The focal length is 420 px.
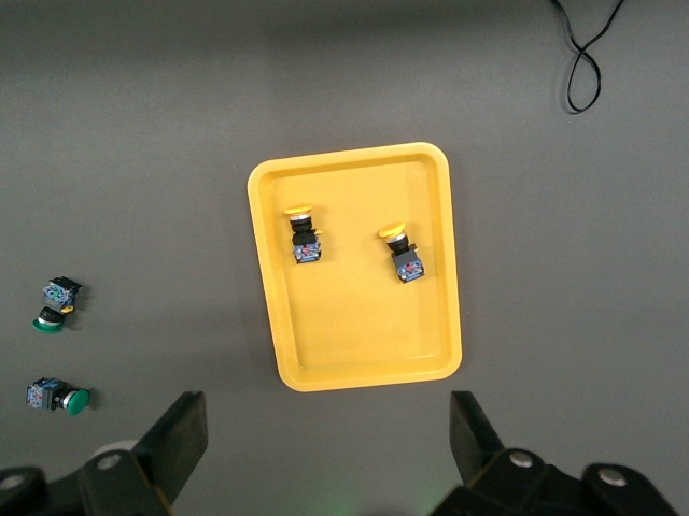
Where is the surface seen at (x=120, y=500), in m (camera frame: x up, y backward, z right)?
(-0.051, -0.087, -0.048)

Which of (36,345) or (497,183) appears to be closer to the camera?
(497,183)

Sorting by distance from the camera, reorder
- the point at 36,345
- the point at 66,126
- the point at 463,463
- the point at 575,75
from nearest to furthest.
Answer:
the point at 463,463 → the point at 575,75 → the point at 66,126 → the point at 36,345

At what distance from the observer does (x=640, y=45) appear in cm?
52.3

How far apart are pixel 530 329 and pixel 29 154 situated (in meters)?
0.76

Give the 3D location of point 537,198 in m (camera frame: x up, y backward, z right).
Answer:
(0.084, -0.568, 0.261)

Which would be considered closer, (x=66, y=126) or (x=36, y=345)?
(x=66, y=126)

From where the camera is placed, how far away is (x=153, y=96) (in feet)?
1.84

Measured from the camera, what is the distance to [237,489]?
690 mm

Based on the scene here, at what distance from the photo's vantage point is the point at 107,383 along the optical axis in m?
0.66

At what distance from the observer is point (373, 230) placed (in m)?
0.58

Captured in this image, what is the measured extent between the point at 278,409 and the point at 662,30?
0.74m

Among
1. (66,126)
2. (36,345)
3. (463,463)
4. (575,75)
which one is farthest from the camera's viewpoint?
(36,345)

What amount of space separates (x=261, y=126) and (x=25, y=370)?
1.780 ft

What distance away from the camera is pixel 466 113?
54.8 cm

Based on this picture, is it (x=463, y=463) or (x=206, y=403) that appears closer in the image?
(x=463, y=463)

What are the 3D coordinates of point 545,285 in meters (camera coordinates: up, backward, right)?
(-0.037, -0.593, 0.283)

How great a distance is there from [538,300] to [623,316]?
12.7cm

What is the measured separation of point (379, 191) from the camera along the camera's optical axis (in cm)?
57.3

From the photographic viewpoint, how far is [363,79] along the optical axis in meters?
0.55

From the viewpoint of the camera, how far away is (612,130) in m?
0.55

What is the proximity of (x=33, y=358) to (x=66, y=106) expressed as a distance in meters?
0.39

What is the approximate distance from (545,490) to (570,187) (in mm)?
554
